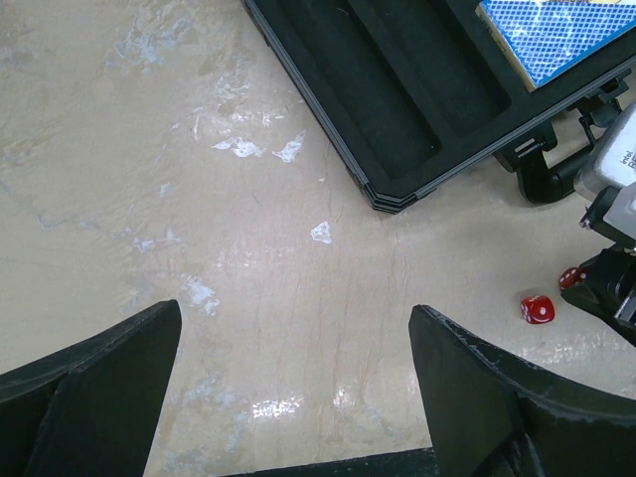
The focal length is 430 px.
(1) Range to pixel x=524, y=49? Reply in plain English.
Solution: The depth is 26.6 centimetres.
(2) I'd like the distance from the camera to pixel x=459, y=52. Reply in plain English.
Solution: I'd say 29.3 centimetres.
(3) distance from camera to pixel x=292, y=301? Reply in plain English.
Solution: About 34.2 centimetres.
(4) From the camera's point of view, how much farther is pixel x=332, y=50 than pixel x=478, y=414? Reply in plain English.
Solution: Roughly 21.9 centimetres.
